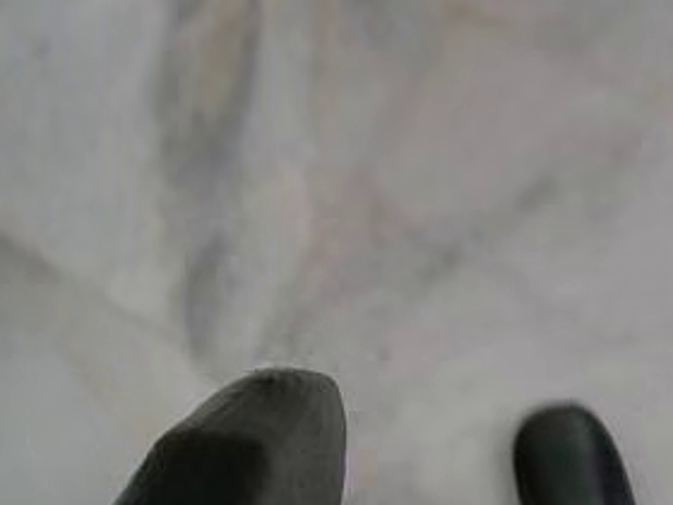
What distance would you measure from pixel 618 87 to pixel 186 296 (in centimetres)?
33.5

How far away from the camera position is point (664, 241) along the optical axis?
638mm

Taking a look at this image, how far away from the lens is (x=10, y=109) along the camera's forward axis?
78.8 cm

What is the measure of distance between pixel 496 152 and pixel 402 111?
0.238 ft

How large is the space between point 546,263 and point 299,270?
0.562ft

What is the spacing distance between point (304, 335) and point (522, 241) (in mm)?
163

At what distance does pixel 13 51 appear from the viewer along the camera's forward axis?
80.4 centimetres

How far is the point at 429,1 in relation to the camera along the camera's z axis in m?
0.709

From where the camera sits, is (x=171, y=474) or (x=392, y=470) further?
(x=392, y=470)

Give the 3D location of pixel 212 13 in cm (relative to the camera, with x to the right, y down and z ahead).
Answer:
(-8.7, -17.2, 74.9)

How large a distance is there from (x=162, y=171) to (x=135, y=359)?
13.5cm

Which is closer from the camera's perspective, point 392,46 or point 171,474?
point 171,474

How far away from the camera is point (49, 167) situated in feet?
2.501

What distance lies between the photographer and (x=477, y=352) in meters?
0.653

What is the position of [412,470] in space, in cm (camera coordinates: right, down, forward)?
(5.0, 14.6, 64.9)

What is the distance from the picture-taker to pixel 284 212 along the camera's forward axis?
70.3 cm

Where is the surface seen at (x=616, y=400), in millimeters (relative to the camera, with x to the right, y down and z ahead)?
(185, 98, 626)

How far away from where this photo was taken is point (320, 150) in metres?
0.705

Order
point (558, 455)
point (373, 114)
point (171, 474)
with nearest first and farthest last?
1. point (171, 474)
2. point (558, 455)
3. point (373, 114)

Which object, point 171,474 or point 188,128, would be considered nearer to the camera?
point 171,474

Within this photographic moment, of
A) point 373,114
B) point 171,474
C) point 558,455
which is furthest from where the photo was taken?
point 373,114

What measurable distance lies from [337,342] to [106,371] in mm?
168

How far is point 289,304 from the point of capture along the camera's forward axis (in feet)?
2.266
